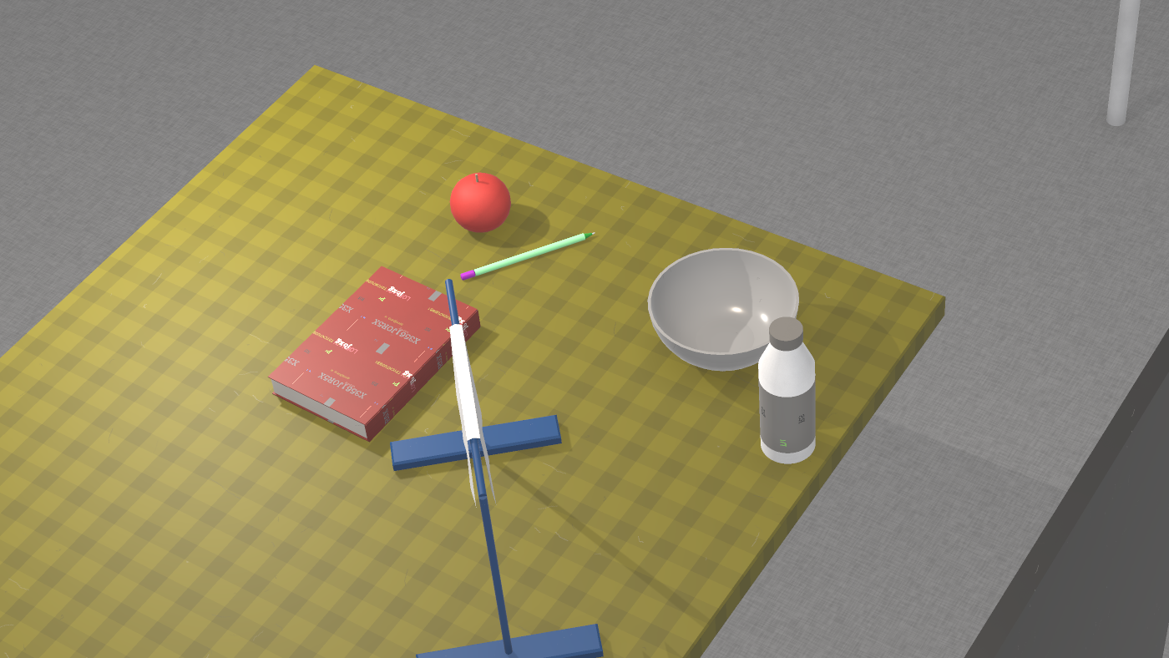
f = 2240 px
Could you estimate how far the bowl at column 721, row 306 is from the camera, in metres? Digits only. 2.22
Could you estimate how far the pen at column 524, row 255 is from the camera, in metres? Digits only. 2.29
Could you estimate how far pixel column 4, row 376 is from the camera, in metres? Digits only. 2.24
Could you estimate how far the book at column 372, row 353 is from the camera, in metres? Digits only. 2.18
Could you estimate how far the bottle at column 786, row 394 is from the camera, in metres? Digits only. 2.01
